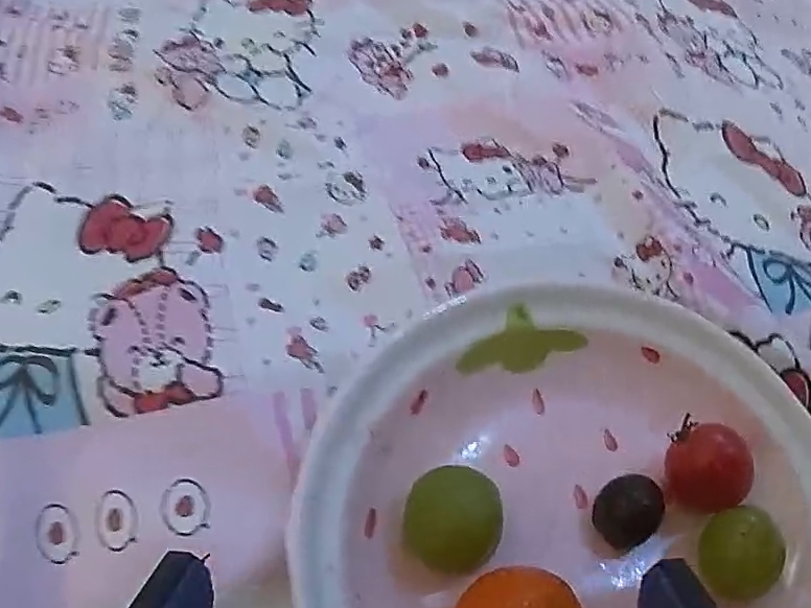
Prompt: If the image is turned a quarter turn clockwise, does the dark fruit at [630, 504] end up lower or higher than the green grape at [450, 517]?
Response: lower

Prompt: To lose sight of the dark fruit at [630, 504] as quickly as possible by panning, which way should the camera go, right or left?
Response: left

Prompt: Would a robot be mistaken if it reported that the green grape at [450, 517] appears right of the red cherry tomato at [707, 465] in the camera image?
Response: yes

